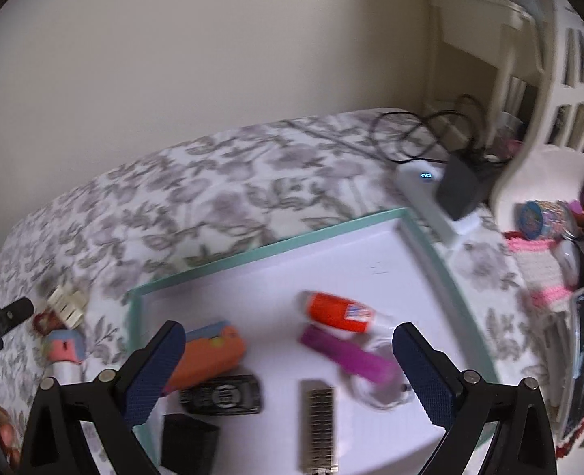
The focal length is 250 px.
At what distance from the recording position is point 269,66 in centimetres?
37.8

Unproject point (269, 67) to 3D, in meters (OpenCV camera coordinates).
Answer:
(-0.040, -0.312, 0.379)

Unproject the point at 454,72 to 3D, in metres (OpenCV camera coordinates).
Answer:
(0.352, -0.362, 0.365)

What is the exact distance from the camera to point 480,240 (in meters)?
0.233

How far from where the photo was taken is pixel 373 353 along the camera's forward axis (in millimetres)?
167

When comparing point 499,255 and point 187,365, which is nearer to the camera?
point 187,365

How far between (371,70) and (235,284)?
1.519 feet

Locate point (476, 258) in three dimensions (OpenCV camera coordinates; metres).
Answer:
(0.205, 0.020, 0.221)

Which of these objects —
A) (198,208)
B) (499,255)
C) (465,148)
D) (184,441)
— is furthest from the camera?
(198,208)

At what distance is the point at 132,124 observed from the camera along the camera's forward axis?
0.399m

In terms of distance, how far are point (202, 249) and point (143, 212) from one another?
145 mm

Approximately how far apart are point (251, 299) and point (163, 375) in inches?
5.97

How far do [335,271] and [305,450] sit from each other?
164 mm

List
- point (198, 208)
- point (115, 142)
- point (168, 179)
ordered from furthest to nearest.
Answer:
point (115, 142) → point (168, 179) → point (198, 208)

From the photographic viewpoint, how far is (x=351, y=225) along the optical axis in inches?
9.22

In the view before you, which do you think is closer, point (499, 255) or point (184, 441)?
point (184, 441)

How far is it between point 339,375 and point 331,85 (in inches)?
18.73

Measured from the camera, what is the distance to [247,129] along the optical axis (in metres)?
0.424

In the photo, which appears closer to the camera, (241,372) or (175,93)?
(241,372)

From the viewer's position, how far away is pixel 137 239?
11.65 inches

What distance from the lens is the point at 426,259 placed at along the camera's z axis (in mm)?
216

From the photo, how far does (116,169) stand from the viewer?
437 millimetres

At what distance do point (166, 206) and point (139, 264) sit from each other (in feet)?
0.318
